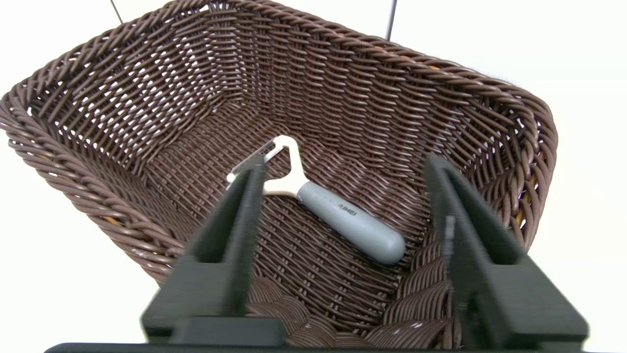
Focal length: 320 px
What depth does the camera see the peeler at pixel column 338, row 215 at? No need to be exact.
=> Maybe 9 in.
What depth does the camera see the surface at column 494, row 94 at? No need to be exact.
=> Maybe 7 in.
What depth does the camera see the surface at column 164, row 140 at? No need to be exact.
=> Maybe 11 in.
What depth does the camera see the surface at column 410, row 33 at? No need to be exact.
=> Maybe 18 in.
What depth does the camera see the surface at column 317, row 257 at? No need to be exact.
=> Maybe 9 in.
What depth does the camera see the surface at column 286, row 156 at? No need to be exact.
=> Maybe 11 in.
